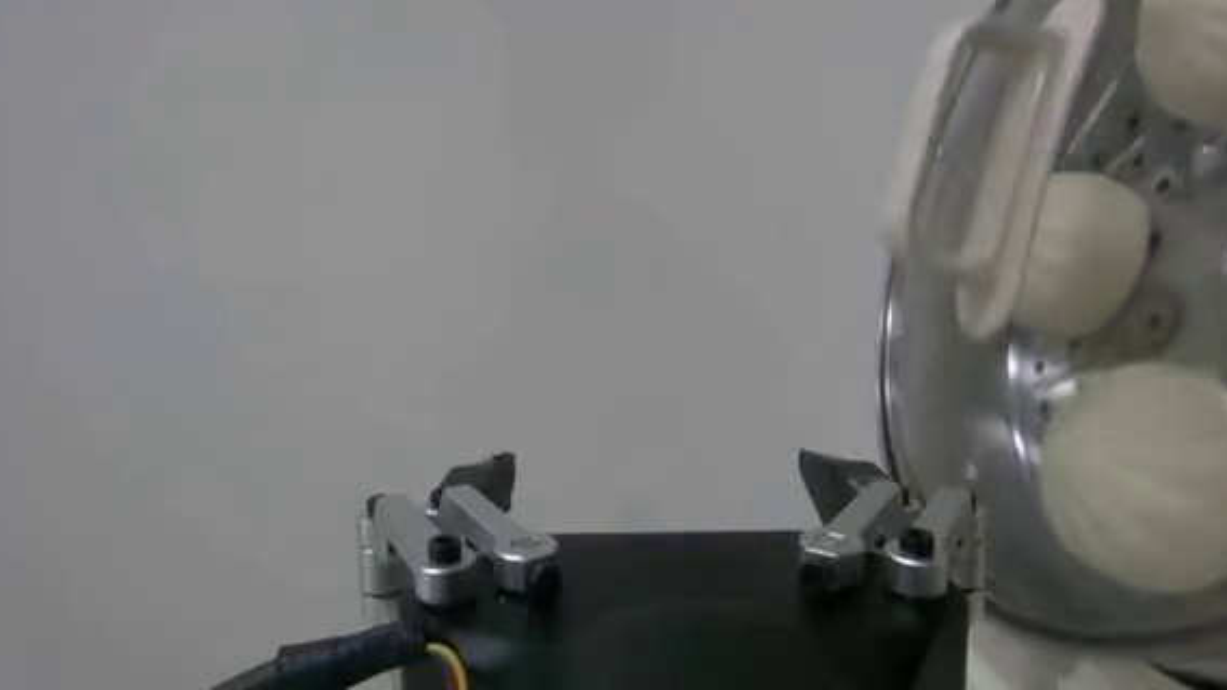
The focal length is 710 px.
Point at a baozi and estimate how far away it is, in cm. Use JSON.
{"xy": [1145, 479], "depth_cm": 23.1}
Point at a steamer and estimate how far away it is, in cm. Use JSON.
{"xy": [1009, 461], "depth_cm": 33.8}
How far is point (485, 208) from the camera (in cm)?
60.7
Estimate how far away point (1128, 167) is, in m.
0.33
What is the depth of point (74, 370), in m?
0.63
